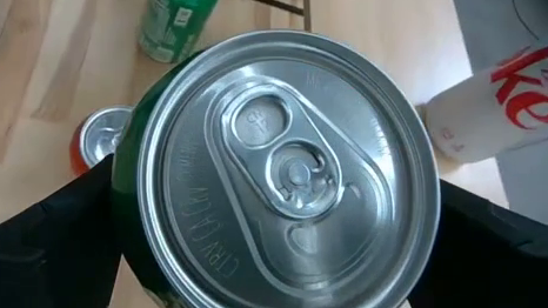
would the gripper's fingertips end up short of the Diet Coke can near column 530, row 99 after going 4 inches forward? Reply YES or NO.

YES

The Diet Coke can near column 530, row 99 right or left of gripper?

right

